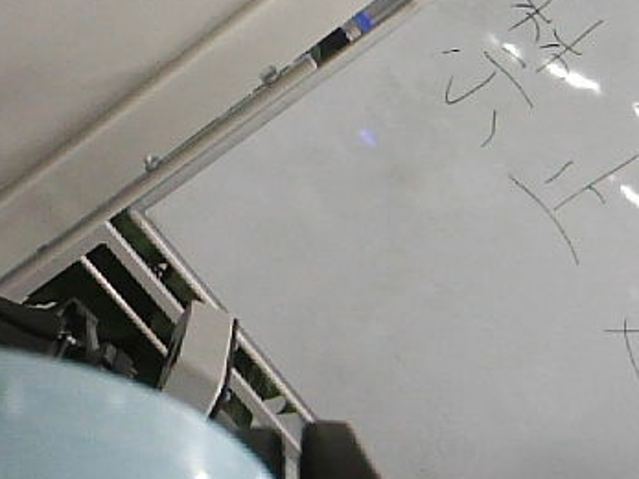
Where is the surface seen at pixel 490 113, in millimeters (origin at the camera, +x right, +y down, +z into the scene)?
(227, -168, 1216)

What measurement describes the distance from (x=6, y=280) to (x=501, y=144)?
0.698 m

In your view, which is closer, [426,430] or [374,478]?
[374,478]

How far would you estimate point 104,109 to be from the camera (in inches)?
58.73

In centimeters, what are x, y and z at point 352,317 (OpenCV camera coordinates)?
(4.7, 11.2, 129.2)

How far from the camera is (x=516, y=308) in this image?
4.272 feet

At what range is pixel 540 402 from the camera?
1.347m

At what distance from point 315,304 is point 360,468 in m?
1.184

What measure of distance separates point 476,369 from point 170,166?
1.739 feet

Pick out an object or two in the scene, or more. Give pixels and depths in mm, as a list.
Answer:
- whiteboard (557, 258): 1283 mm
- pale blue handle (4, 428): 66 mm

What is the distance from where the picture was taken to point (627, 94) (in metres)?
1.221

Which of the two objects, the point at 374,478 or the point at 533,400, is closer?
the point at 374,478

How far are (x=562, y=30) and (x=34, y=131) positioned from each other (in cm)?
83.8

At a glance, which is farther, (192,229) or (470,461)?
(470,461)

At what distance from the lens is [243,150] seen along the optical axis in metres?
1.210

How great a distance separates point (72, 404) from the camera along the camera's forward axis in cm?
7.0

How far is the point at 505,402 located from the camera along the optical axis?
1.344 metres

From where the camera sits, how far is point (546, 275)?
129.0cm
